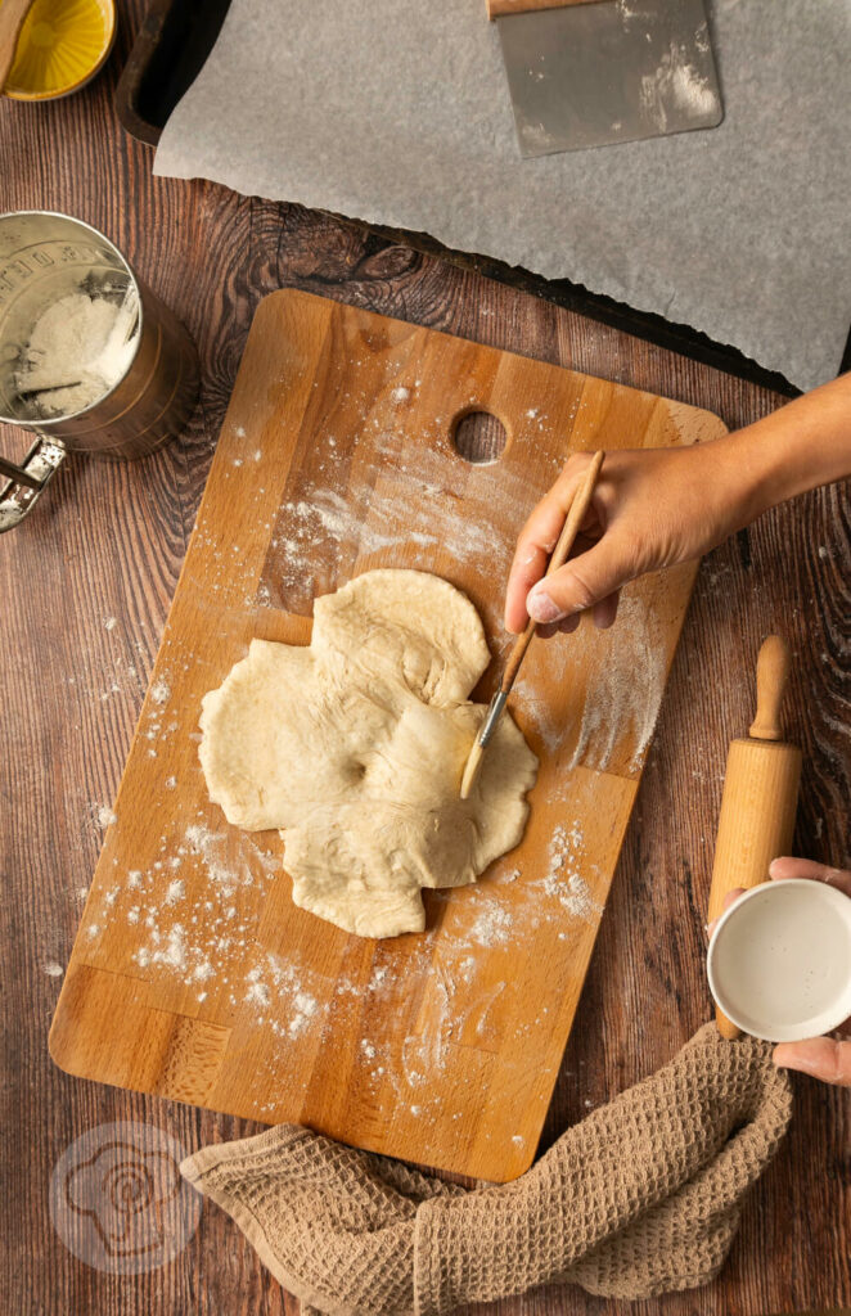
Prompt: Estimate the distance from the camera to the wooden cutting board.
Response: roughly 589mm

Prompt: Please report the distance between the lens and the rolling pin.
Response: roughly 571mm

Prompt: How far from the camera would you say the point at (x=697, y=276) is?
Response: roughly 601mm

